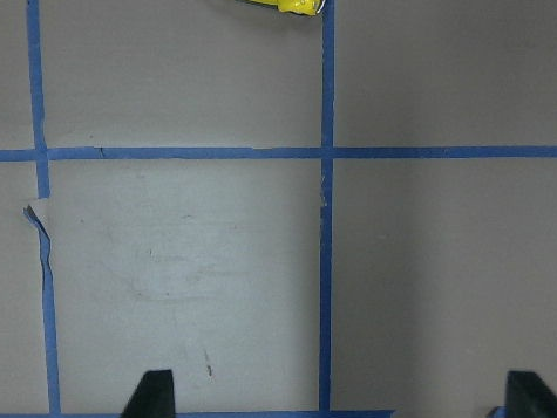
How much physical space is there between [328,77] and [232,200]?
0.133 metres

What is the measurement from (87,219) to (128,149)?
7.1 cm

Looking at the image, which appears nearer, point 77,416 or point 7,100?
point 7,100

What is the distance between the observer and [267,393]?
498 millimetres

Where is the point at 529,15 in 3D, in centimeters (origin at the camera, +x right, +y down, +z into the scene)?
(21.0, -16.2, 44.1)

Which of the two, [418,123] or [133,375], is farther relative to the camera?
[133,375]

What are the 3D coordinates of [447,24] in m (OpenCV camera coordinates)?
(0.141, -0.155, 0.443)

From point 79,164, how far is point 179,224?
0.323 ft

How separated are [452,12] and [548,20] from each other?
0.082 metres

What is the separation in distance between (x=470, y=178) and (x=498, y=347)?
15.7 centimetres

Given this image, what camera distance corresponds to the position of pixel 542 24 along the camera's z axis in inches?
17.40

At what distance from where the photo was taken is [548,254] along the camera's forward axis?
0.475m

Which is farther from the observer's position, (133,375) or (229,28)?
(133,375)

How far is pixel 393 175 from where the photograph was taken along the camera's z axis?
46.4 centimetres

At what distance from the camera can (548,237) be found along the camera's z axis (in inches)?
18.59

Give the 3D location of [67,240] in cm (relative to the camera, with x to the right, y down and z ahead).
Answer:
(-18.2, 2.7, 47.5)

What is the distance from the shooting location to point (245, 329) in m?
0.488

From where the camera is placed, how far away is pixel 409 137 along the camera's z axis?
0.459 meters

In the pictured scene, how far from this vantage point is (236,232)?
473 millimetres

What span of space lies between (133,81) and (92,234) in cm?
13.6

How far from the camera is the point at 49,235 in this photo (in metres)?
0.475
